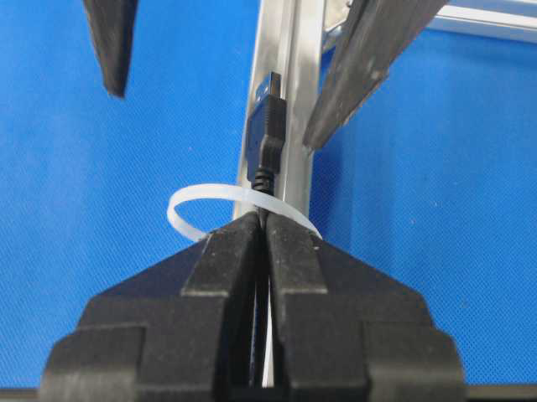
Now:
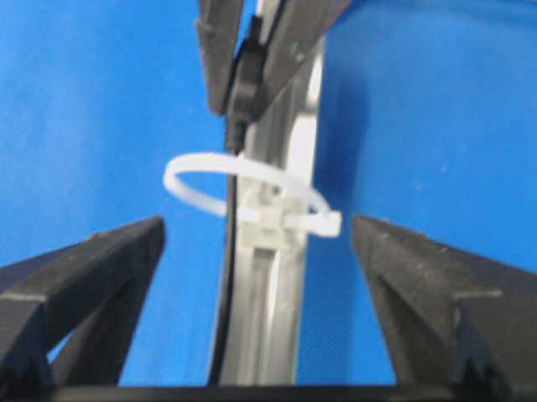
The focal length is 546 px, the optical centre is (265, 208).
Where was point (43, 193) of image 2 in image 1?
[46, 230]
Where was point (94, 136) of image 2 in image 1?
[97, 174]
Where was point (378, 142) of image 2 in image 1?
[373, 179]
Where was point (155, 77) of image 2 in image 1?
[157, 117]
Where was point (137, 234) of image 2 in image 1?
on the gripper
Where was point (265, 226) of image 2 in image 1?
hidden
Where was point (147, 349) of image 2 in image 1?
hidden
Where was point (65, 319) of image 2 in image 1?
on the gripper
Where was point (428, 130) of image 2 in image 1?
[421, 167]
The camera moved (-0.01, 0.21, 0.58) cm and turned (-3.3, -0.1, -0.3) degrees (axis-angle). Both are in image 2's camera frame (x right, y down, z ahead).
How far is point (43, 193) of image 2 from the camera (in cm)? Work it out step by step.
In image 1: (46, 230)
Lens distortion: small
With the camera's turn undone = (46, 230) rotated by (3.3, 0.1, 0.3) degrees = (47, 197)
Disparity in x = 47 − 43 = 4 px, too small to triangulate
Depth by eye ≈ 22.7 cm
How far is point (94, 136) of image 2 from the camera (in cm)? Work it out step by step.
In image 1: (97, 174)
Lens distortion: small
With the camera's turn undone = (97, 174) rotated by (3.3, 0.1, 0.3) degrees = (97, 141)
Disparity in y = 141 − 136 = 5 px, too small to triangulate
Depth by eye ≈ 23.7 cm
